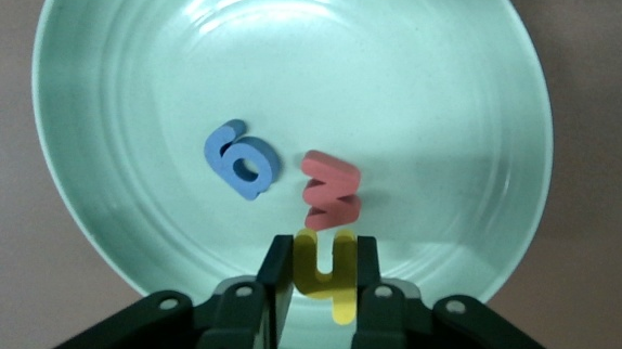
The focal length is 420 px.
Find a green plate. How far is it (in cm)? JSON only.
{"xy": [130, 12], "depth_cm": 16.2}
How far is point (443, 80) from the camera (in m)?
0.154
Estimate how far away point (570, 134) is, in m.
0.161
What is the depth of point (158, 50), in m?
0.170
